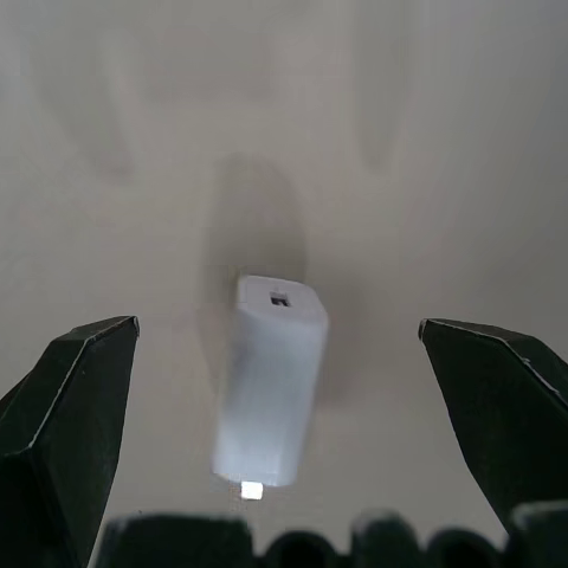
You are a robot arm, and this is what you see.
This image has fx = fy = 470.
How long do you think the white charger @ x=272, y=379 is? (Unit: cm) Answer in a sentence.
Physically, the white charger @ x=272, y=379 is about 5.5 cm in length.
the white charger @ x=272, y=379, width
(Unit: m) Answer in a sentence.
Side to side, the width of the white charger @ x=272, y=379 is about 0.023 m.
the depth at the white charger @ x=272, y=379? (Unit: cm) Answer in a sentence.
The white charger @ x=272, y=379 sits 11.7 cm from the camera.
